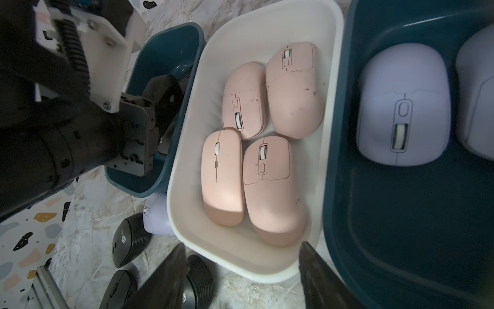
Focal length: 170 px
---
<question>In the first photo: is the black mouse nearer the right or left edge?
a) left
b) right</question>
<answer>a) left</answer>
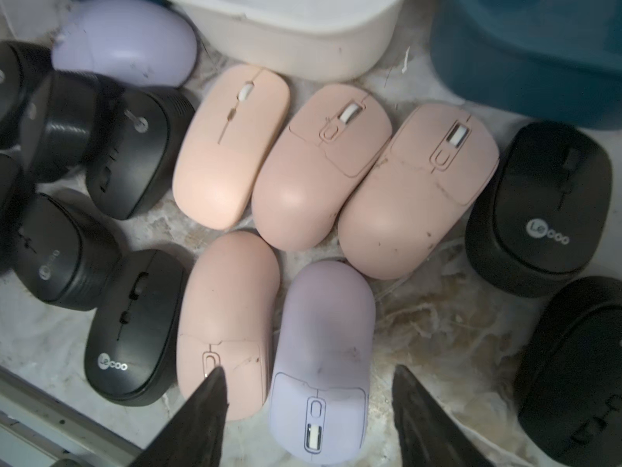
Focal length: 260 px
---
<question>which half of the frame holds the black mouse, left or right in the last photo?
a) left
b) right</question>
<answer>b) right</answer>
